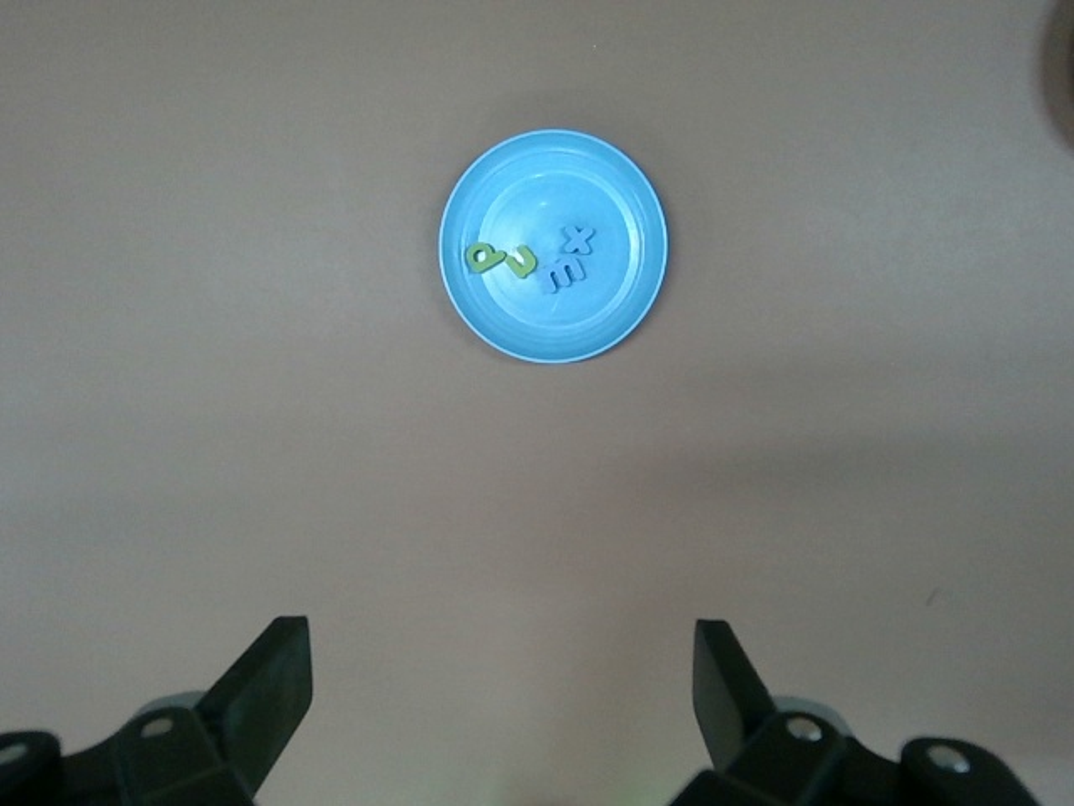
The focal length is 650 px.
Prompt: Does a 39cm opening suffice to grasp the blue plate across its width?
(A) Yes
(B) No
Response: A

Prompt: What's the distance from my viewpoint to the blue plate?
(A) 58cm
(B) 32cm
(C) 17cm
Response: A

